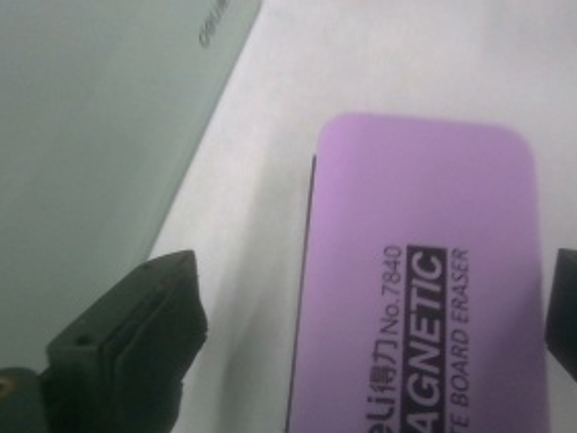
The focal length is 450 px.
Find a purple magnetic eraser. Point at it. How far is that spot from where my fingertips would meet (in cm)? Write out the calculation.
Where the fingertips would meet: at (371, 271), depth ~ 11.2 cm
Purple magnetic eraser: at (419, 409), depth ~ 8.5 cm
Forward = object depth - fingertip depth = 8.5 - 11.2 = -2.7 cm
Right of the fingertips ~ 0.7 cm
Down from the fingertips ~ 2.5 cm
Total distance = sqrt(forward**2 + right**2 + down**2) = sqrt((-2.7)**2 + 0.7**2 + 2.5**2) = 3.7 cm
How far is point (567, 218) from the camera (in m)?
0.129
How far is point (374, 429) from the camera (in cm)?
8.3
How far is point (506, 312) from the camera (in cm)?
9.1
